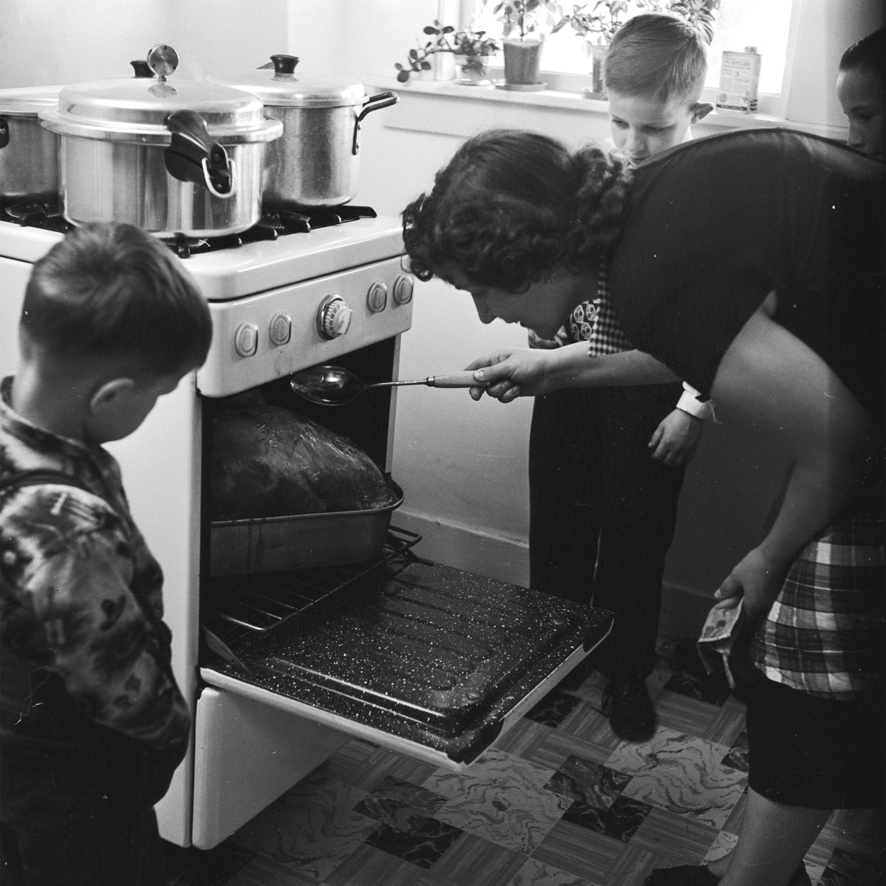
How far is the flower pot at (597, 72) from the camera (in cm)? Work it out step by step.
Opposite edges: (596, 44), (595, 99)
True size ≈ 5.6 cm
Size in the image = sqrt((596 - 595)^2 + (99 - 44)^2) = 55 px
Focal length ≈ 1110 px
Depth = focal length * true size / size in the image = 1110 * 5.6 / 55 = 113.0 cm
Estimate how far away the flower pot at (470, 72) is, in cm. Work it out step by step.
Opposite edges: (455, 80), (490, 81)
True size ≈ 4.1 cm
Size in the image = sqrt((490 - 455)^2 + (81 - 80)^2) = 35 px
Depth = focal length * true size / size in the image = 1110 * 4.1 / 35 = 130.0 cm
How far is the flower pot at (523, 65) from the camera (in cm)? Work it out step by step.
Opposite edges: (523, 40), (523, 84)
True size ≈ 5.2 cm
Size in the image = 84 - 40 = 44 px
Depth = focal length * true size / size in the image = 1110 * 5.2 / 44 = 131.2 cm
